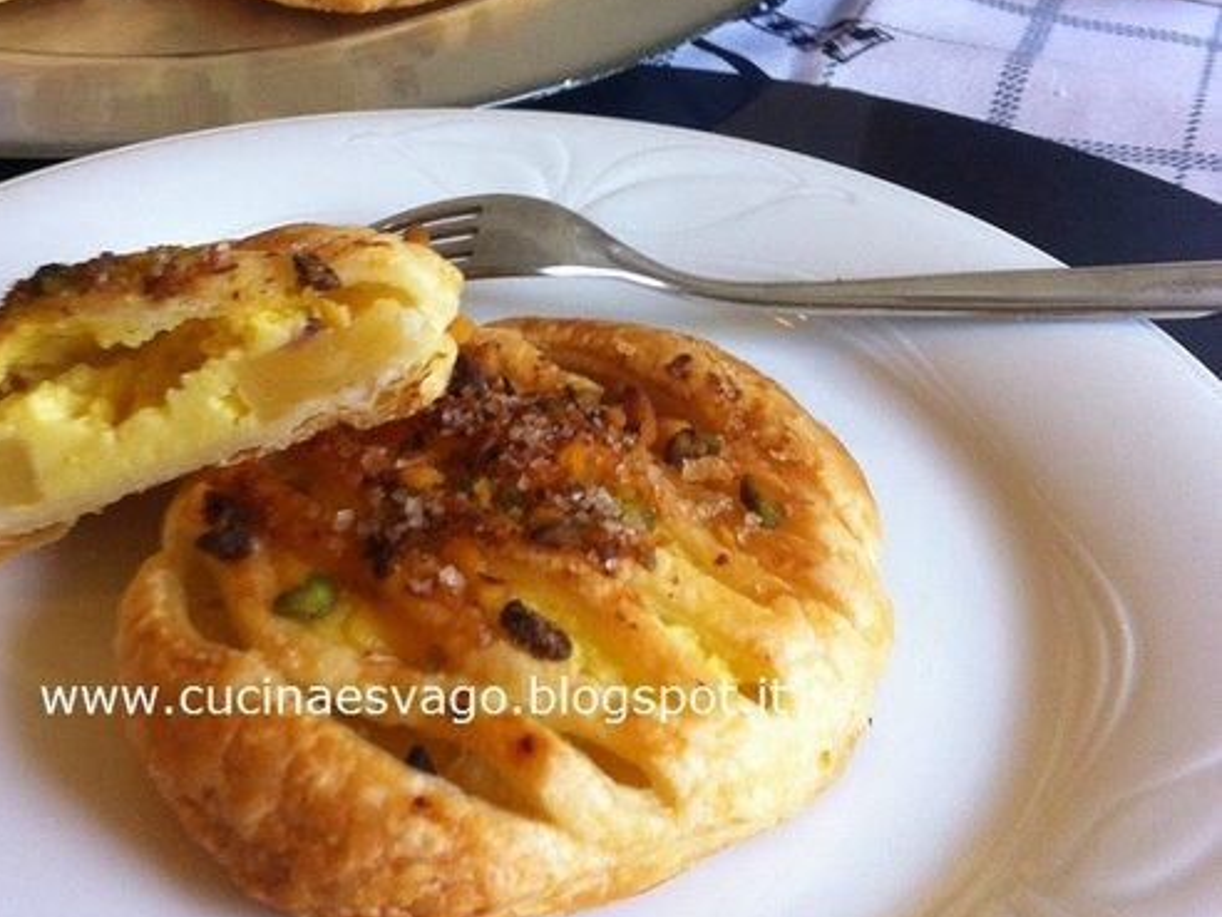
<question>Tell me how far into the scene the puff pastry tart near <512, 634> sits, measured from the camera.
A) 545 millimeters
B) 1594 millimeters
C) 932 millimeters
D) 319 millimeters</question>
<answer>D)</answer>
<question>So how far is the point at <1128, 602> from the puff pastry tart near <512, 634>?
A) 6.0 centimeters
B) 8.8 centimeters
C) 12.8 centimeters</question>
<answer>B)</answer>
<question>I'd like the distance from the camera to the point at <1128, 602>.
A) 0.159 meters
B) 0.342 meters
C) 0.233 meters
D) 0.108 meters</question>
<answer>B)</answer>
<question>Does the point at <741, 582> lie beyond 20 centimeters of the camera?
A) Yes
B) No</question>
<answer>A)</answer>
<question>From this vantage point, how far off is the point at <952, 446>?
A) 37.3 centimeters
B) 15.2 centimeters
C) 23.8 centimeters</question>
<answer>A)</answer>
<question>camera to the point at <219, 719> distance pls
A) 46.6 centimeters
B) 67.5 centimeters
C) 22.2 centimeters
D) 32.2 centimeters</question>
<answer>D)</answer>
